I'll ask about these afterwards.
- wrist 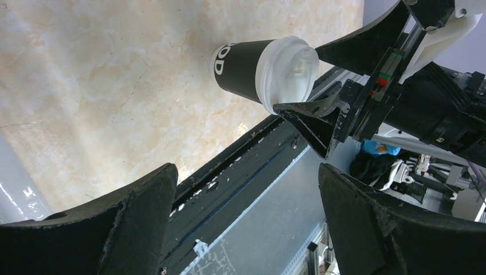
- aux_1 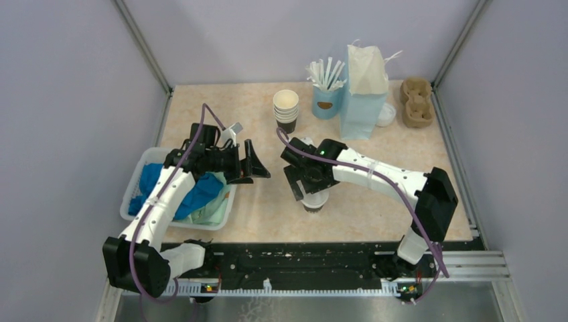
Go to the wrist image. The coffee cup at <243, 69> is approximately eight centimetres in width.
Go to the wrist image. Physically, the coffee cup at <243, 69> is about thirteen centimetres in length.
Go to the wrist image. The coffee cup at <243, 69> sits twenty-eight centimetres from the camera.
